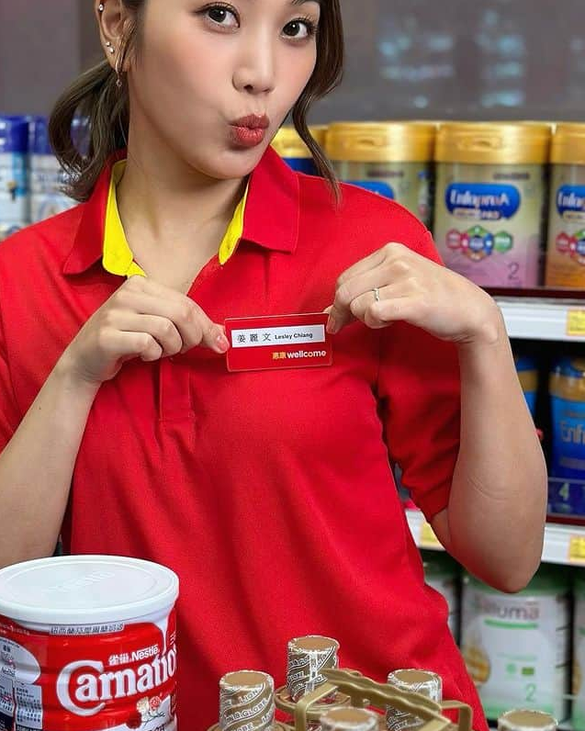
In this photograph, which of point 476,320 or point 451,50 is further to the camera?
point 451,50

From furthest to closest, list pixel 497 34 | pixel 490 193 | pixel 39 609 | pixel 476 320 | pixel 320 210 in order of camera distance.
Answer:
1. pixel 497 34
2. pixel 490 193
3. pixel 320 210
4. pixel 476 320
5. pixel 39 609

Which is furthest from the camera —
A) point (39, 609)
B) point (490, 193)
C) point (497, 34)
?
point (497, 34)

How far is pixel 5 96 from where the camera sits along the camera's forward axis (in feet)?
13.0

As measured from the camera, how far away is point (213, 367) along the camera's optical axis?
1.34 meters

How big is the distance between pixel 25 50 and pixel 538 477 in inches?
116

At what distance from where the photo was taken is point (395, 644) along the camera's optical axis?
1.37 meters

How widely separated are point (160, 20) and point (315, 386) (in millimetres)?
374

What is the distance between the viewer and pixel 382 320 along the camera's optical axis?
1182 millimetres

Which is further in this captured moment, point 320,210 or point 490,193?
point 490,193

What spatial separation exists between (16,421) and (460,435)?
461mm

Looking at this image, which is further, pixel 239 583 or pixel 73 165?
pixel 73 165

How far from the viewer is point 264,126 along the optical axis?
1274 mm

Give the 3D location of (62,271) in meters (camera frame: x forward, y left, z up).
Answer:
(1.44, 0.24, 0.10)

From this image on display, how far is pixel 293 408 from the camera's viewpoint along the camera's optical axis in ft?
4.36

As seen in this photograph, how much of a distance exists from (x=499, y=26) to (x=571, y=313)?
1159mm

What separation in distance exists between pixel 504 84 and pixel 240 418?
86.4 inches

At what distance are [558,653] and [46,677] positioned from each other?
1.88 metres

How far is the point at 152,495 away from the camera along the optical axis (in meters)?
1.34

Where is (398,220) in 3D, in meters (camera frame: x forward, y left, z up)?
(1.46, -0.11, 0.15)

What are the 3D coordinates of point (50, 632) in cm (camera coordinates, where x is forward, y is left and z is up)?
(88, 16, -17)

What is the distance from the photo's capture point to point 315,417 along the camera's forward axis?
1.33m

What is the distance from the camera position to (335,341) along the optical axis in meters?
1.36
